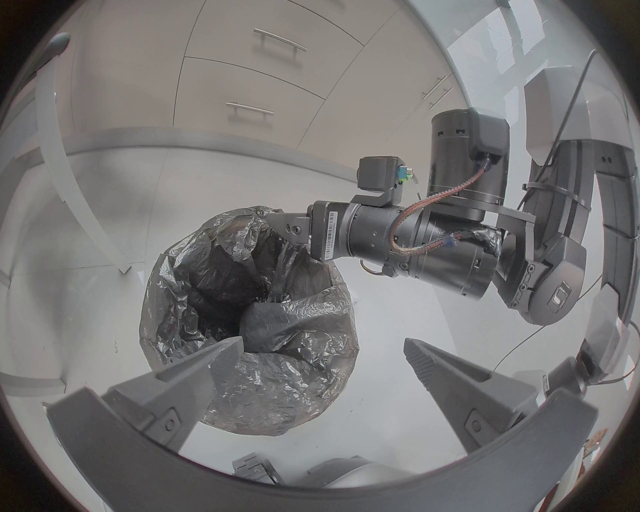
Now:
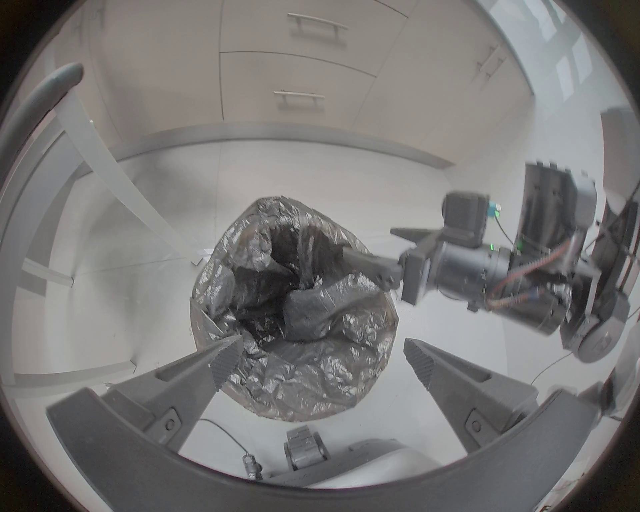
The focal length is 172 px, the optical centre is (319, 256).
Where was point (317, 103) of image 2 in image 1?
[266, 119]
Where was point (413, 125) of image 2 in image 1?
[356, 148]
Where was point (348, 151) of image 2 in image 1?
[293, 169]
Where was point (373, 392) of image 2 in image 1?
[325, 412]
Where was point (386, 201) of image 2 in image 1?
hidden
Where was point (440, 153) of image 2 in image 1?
hidden
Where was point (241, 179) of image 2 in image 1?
[181, 187]
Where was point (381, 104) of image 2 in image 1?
[327, 126]
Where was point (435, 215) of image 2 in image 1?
hidden
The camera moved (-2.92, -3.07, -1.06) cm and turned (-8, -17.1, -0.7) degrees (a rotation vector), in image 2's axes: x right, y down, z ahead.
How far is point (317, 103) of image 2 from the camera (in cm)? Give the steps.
Match in image 1: (266, 119)
Lens distortion: too large to triangulate
Depth ≈ 44.2 cm
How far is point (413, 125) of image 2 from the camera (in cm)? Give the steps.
Match in image 1: (356, 148)
Lens distortion: too large to triangulate
Depth ≈ 55.7 cm
